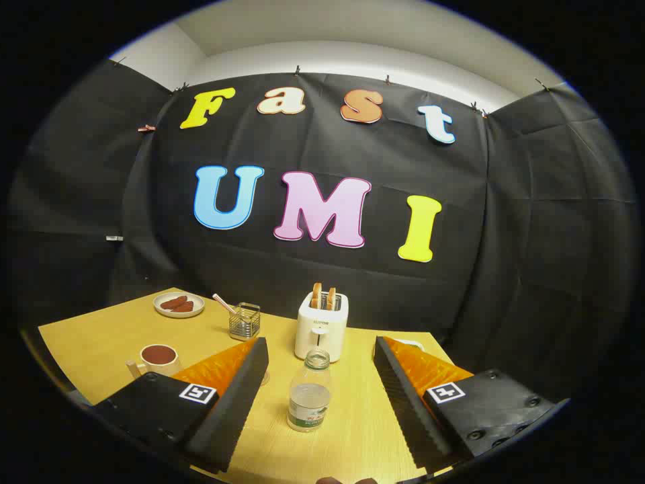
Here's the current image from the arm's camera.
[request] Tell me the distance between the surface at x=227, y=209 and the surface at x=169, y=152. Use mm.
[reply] 597 mm.
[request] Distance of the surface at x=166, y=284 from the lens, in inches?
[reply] 36.1 in.
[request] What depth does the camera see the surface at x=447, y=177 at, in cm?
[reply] 83.6 cm.
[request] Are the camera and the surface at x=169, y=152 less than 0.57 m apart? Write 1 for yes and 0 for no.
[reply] 0
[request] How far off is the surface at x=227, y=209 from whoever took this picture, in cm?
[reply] 86.8 cm.
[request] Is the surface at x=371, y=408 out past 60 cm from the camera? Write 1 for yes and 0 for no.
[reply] 0
